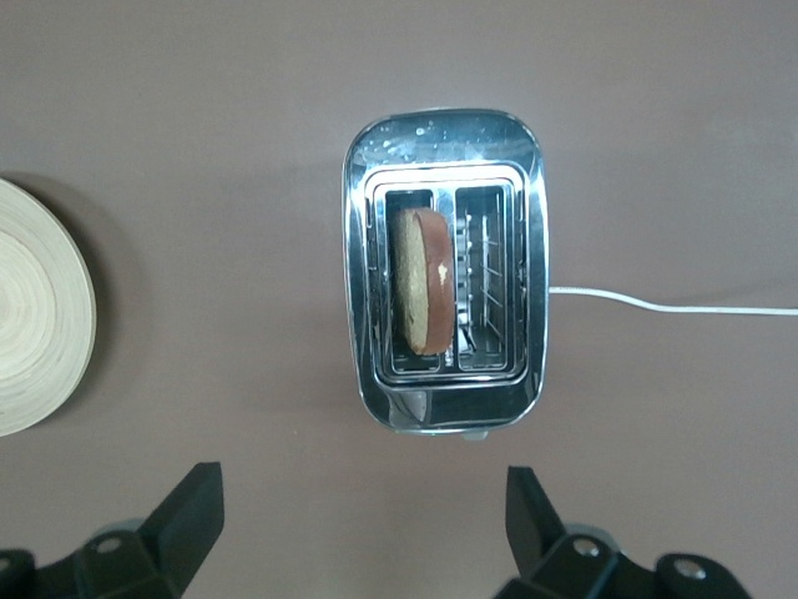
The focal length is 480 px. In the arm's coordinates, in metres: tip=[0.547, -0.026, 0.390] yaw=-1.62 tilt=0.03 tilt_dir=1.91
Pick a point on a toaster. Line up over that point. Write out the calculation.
Toaster: pixel (442, 150)
Spot straight below the gripper: (393, 343)
Gap right in the image ≈ 0.037 m
Gap up in the image ≈ 0.144 m
Image right, in the arm's axes = (cos(yaw), sin(yaw)) = (cos(-1.62), sin(-1.62)) = (-0.049, -0.999)
Image up, in the arm's axes = (-sin(yaw), cos(yaw)) = (0.999, -0.049)
Move = gap right · image right + gap up · image up = 0.037 · (-0.049, -0.999) + 0.144 · (0.999, -0.049) = (0.142, -0.044) m
Target = tip + move = (0.547, -0.026) + (0.142, -0.044) = (0.689, -0.070) m
Length of the move = √(0.142² + (-0.044)²) = 0.149 m
Lined up before the move (within 0.02 m)? 0.149 ≥ 0.02, so no
